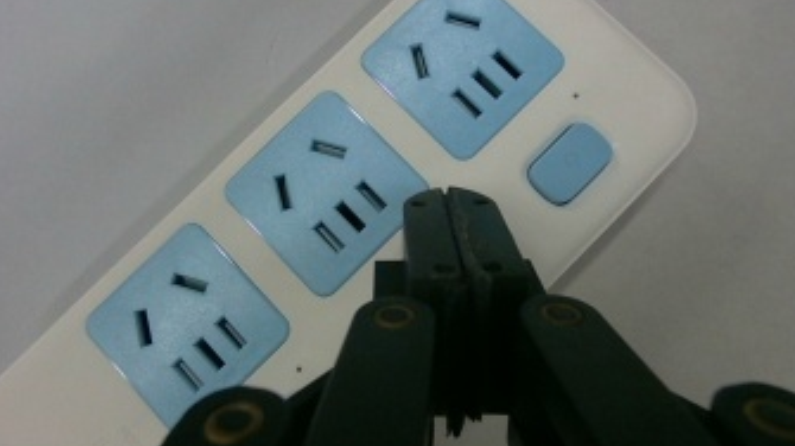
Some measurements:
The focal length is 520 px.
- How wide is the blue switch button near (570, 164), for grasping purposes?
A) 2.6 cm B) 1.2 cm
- B
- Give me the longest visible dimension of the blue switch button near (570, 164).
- 1.8 cm.
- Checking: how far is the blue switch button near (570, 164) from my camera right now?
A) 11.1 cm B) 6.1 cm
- A
